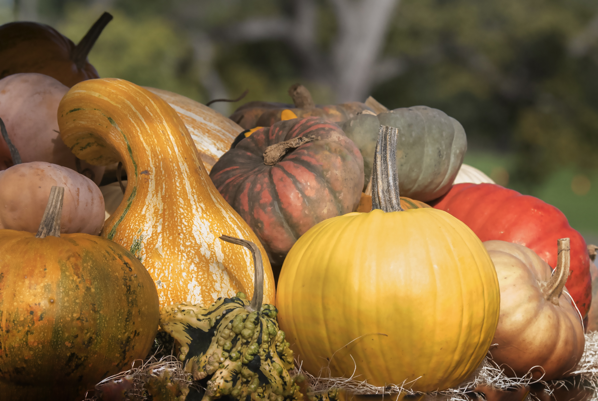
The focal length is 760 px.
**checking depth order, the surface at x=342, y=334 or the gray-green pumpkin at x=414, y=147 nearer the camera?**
surface at x=342, y=334

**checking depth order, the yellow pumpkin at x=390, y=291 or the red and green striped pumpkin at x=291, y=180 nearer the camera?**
yellow pumpkin

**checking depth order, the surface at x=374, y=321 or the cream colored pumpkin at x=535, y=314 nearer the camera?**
surface at x=374, y=321

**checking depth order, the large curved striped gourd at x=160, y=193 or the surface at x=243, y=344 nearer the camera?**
surface at x=243, y=344

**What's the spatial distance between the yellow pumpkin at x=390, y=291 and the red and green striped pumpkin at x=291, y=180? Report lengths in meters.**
0.23

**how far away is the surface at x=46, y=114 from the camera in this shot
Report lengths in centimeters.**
95

